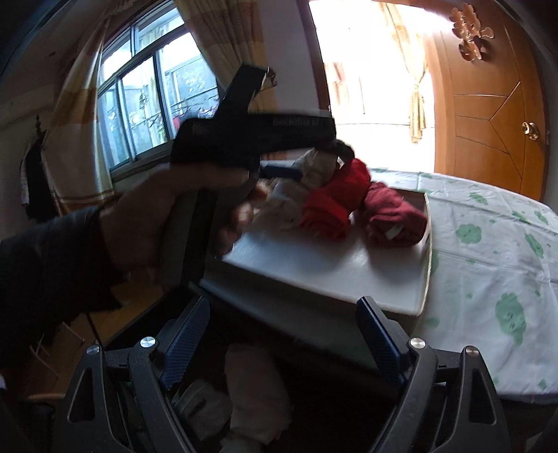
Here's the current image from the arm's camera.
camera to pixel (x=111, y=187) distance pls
1435 mm

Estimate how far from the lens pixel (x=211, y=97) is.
1096 mm

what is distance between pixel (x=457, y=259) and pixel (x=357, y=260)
119 mm

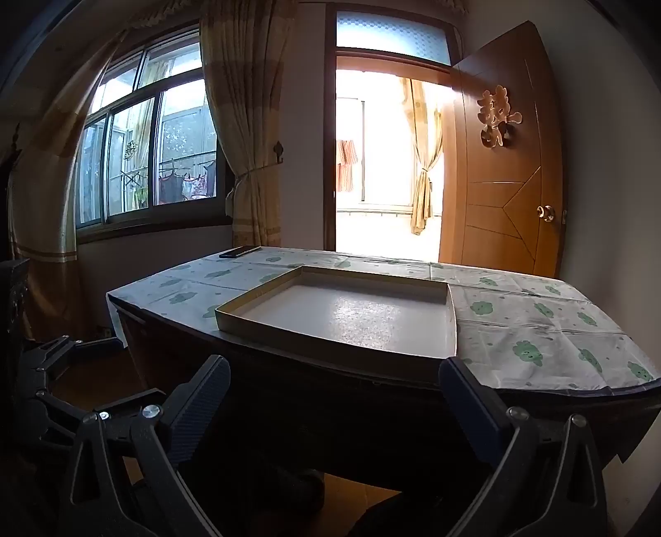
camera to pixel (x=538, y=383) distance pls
171 mm

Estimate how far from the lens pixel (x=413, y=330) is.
290 mm

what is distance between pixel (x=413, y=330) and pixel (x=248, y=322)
190 mm

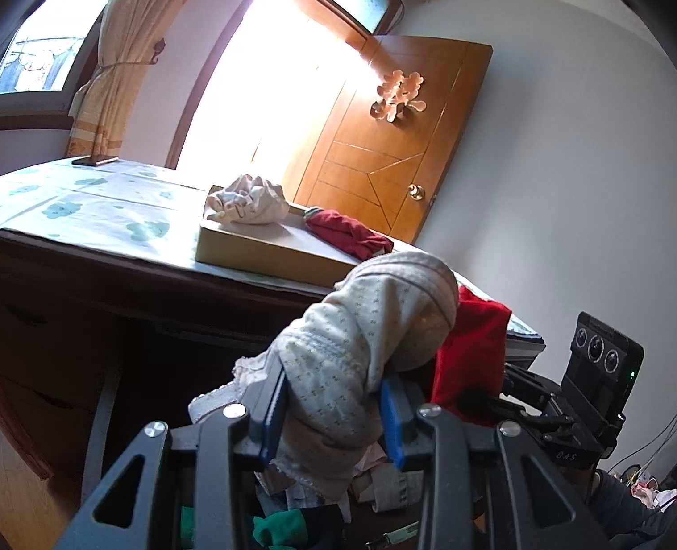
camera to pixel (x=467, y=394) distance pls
168 mm

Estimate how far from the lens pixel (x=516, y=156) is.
806 mm

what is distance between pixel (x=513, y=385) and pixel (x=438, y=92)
1158 mm

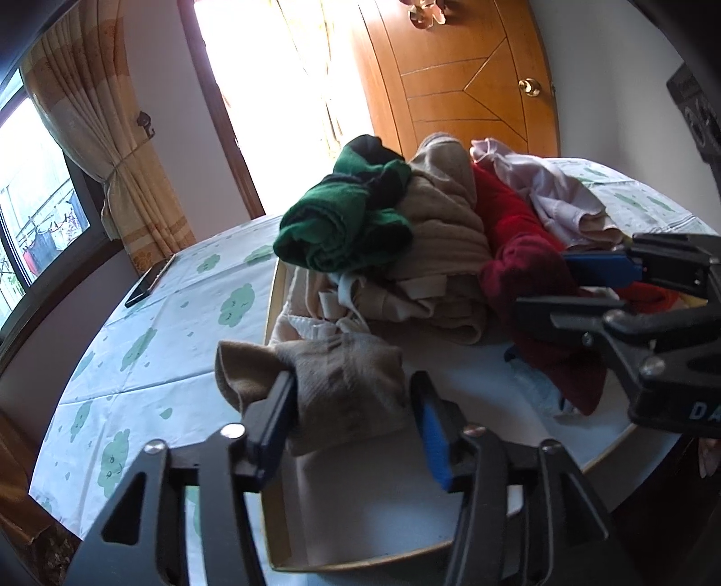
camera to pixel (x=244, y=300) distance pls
245 mm

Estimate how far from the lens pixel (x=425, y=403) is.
83 mm

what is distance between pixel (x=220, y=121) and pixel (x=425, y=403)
1030 mm

